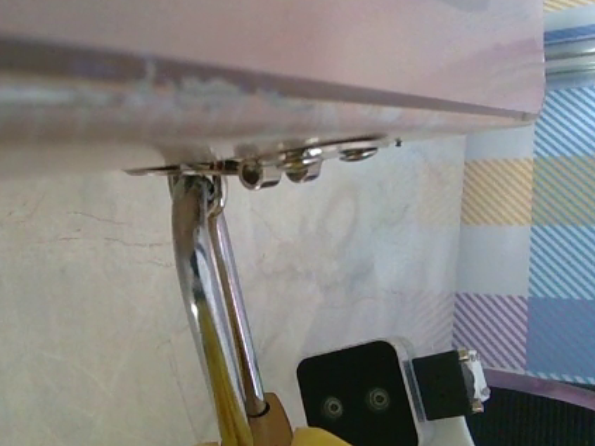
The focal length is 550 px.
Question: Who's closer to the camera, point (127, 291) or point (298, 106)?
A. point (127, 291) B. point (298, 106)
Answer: B

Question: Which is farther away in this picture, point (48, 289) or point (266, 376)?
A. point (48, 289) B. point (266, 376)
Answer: B

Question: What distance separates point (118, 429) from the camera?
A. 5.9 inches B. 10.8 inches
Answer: A

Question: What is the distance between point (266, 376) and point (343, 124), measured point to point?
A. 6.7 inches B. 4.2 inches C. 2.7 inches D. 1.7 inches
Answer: A

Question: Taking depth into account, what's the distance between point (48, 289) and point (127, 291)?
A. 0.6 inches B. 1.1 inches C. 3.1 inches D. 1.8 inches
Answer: B

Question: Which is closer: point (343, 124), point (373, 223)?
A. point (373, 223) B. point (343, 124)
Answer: B

